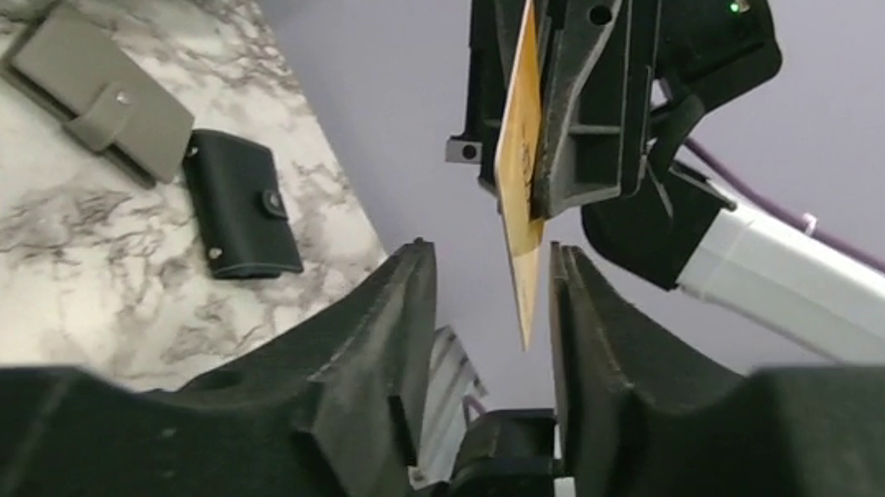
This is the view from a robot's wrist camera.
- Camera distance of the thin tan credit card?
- Roughly 6.6 inches from the viewpoint.
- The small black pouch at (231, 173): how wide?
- Approximately 2.5 inches.
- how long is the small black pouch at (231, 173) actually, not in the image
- It comes to about 4.2 inches.
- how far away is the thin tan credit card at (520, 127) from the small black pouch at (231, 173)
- Somewhere around 13.6 inches.
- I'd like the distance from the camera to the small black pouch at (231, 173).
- 17.6 inches, roughly.
